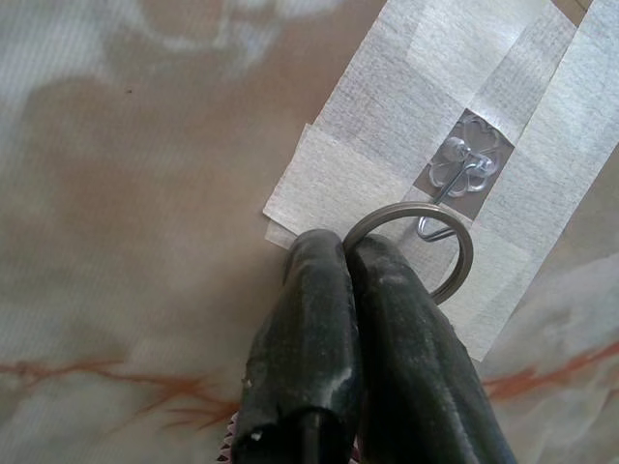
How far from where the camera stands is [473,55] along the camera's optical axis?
0.361ft

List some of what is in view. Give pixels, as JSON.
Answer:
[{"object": "small clear hook", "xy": [463, 172]}, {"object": "key ring", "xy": [410, 252]}]

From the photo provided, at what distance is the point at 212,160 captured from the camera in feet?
0.349

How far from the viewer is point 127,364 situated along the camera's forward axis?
12.4 cm

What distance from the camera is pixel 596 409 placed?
0.587ft

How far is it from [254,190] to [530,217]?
0.308 ft

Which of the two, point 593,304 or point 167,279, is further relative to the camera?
point 593,304

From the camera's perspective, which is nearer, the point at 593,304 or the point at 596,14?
the point at 596,14

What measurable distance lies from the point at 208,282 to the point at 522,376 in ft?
0.440

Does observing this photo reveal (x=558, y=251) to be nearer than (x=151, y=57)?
No

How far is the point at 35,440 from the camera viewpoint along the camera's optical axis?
12.4 cm

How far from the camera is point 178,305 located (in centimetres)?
11.9

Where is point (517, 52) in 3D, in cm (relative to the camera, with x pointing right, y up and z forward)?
(6.2, 5.0, 11.2)

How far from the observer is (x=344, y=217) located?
118mm

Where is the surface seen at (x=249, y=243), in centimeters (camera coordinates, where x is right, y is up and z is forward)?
(-1.7, -0.5, 11.6)

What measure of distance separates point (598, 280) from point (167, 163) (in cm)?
15.9

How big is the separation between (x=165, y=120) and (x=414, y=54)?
0.069 metres

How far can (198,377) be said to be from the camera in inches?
5.16
